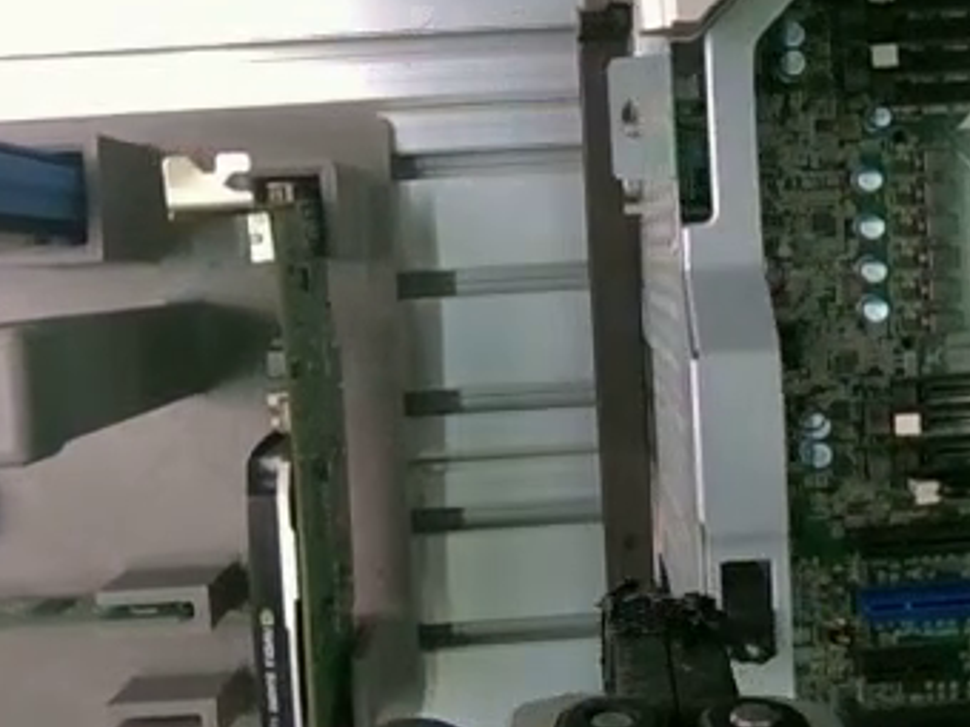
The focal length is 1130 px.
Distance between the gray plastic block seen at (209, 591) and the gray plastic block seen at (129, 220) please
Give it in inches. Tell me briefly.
Somewhere around 4.7 in.
